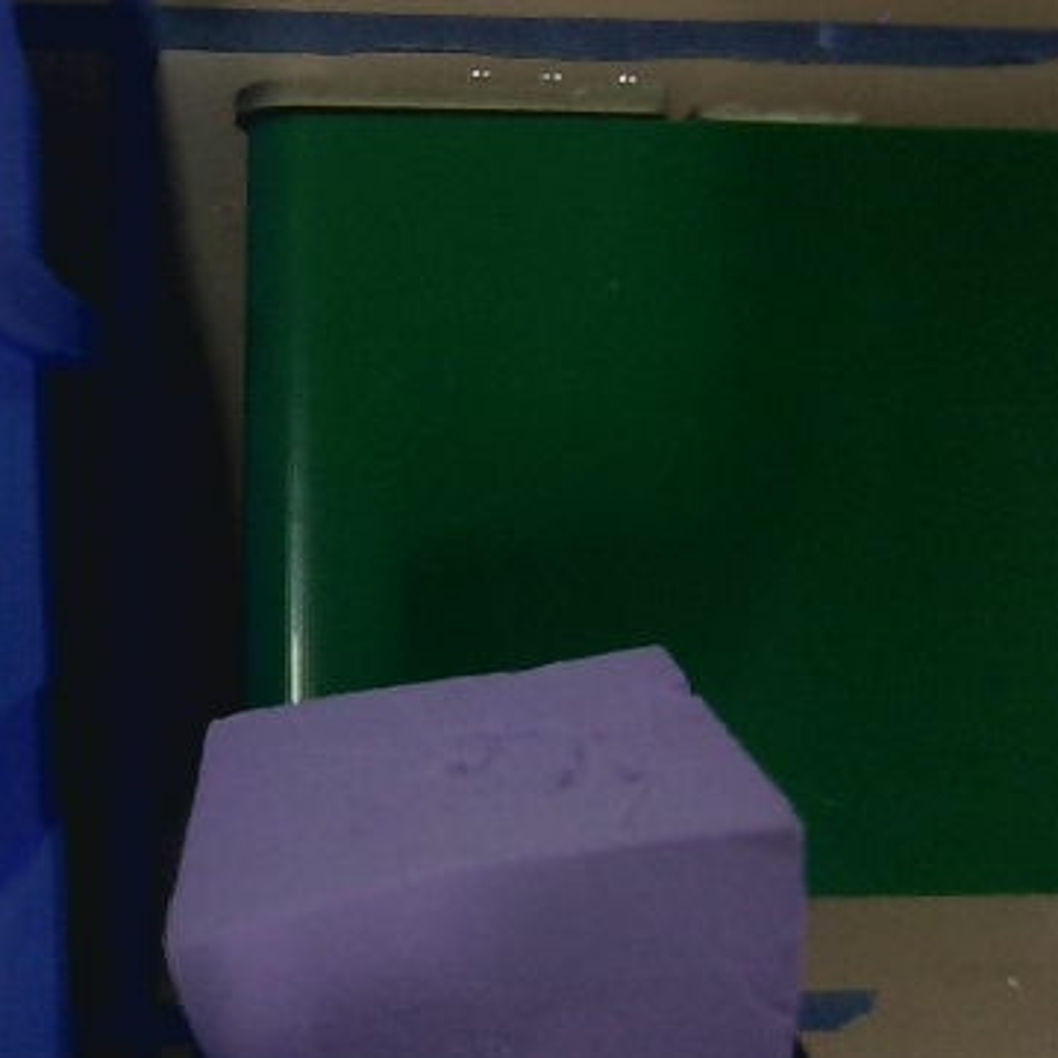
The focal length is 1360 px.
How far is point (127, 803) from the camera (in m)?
0.329
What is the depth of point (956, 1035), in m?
0.339
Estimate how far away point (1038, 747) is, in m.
0.266
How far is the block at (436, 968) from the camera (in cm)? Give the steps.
Actual span ~ 6.0 cm
Opposite edges: (168, 968), (800, 968)
Span in pixels = 800 - 168 = 632 px
Distance = focal length * actual span / span in pixels = 1360 * 6.0 / 632 = 12.9 cm
